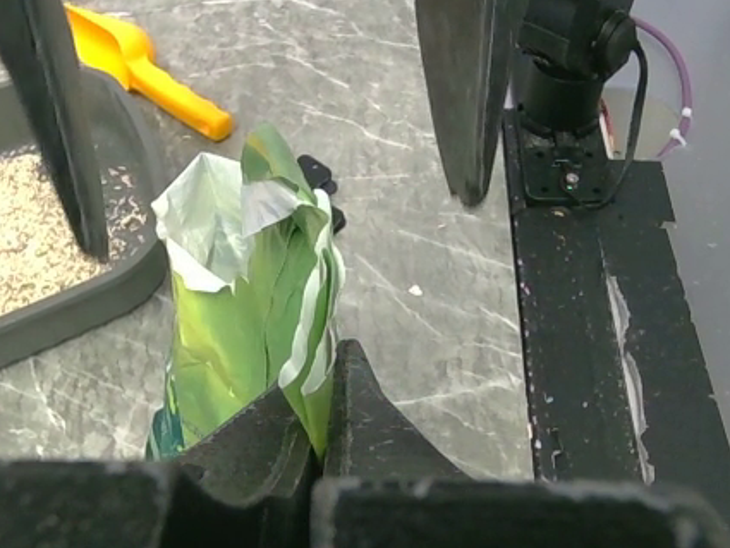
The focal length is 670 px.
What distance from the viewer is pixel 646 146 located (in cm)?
56.4

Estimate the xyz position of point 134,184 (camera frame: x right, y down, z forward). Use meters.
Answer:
(-0.193, -0.075, 0.563)

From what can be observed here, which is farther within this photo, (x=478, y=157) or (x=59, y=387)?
(x=59, y=387)

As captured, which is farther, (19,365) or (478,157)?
(19,365)

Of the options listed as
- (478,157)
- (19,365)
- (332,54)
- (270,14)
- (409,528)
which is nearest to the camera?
(409,528)

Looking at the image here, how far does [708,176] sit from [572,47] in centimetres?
16.8

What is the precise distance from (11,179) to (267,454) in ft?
1.894

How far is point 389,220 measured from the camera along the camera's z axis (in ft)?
1.745

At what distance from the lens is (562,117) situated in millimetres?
549

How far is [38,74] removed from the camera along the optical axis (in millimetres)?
126

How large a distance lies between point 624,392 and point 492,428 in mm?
90

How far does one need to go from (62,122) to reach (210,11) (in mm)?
658

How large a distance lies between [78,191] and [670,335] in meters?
0.415

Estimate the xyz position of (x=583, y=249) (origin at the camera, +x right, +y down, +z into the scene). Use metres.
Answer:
(0.163, -0.018, 0.503)

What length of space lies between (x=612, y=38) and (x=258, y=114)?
0.310 meters

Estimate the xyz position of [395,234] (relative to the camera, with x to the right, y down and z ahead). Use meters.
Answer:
(0.024, -0.031, 0.523)

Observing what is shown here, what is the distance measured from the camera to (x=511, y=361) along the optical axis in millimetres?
452

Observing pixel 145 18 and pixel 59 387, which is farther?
pixel 145 18

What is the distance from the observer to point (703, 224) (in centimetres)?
51.1

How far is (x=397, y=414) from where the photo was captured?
101mm

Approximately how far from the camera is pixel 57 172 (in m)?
0.136

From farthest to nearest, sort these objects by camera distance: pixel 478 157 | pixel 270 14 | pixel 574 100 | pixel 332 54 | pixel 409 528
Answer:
pixel 270 14, pixel 332 54, pixel 574 100, pixel 478 157, pixel 409 528

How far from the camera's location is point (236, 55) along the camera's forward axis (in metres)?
0.674
